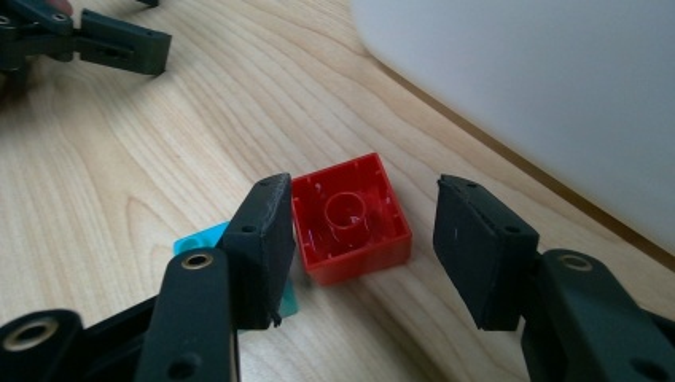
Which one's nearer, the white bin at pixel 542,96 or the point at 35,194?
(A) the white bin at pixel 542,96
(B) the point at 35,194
A

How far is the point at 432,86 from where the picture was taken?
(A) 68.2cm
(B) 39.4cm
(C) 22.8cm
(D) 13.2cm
D

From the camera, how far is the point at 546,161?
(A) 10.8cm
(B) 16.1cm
A

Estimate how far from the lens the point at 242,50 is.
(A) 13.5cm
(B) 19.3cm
B

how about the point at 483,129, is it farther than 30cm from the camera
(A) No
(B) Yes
A

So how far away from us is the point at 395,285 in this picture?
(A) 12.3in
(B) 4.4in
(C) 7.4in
B

